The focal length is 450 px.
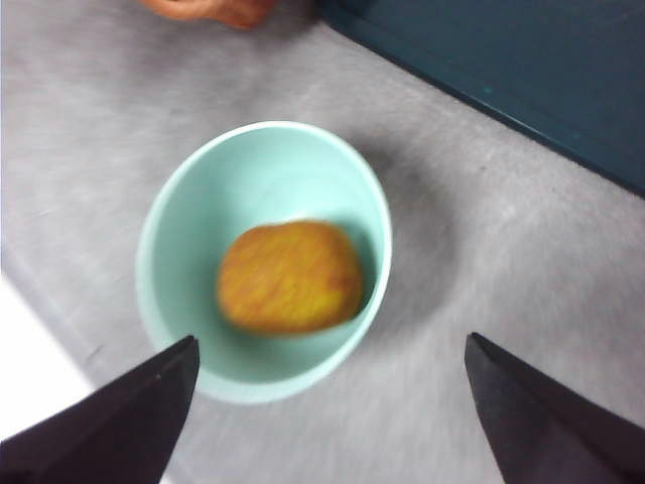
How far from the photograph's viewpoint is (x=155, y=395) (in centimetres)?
9.8

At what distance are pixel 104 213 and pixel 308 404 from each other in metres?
0.185

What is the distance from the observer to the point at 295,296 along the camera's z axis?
0.667 ft

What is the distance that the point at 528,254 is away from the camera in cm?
21.8

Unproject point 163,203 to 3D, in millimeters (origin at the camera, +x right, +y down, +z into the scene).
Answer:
(-84, -19, 228)

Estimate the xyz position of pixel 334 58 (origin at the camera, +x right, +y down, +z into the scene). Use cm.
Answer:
(0.2, -10.9, 27.3)

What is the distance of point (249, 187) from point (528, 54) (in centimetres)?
16.0

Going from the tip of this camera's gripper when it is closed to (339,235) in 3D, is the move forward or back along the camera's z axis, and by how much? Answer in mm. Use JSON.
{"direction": "forward", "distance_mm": 96}

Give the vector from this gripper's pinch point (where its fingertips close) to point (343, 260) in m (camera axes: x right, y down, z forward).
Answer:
(0.005, -0.020, 0.086)

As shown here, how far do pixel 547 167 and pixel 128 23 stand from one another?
0.300 m

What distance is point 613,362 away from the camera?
0.199 m

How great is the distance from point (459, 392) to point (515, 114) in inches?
5.48

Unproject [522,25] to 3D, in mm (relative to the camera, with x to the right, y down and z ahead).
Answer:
(100, -112, 238)

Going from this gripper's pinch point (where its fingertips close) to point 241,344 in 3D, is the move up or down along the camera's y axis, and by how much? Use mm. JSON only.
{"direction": "down", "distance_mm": 22}

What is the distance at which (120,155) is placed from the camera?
0.307 m

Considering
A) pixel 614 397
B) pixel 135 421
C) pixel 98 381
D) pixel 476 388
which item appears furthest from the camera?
pixel 98 381

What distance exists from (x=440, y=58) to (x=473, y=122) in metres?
0.040

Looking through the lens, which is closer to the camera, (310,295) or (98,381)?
(310,295)

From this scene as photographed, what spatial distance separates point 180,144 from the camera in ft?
0.966

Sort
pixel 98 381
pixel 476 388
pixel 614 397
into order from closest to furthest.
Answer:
pixel 476 388 < pixel 614 397 < pixel 98 381

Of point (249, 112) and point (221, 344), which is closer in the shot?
point (221, 344)

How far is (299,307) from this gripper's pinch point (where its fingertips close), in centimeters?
8.1

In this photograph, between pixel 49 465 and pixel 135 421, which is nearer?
pixel 49 465

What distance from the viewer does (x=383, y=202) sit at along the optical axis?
192 millimetres

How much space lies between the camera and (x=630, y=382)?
19.6 cm

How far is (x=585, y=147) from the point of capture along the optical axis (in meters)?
0.215

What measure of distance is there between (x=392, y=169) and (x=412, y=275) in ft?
0.194
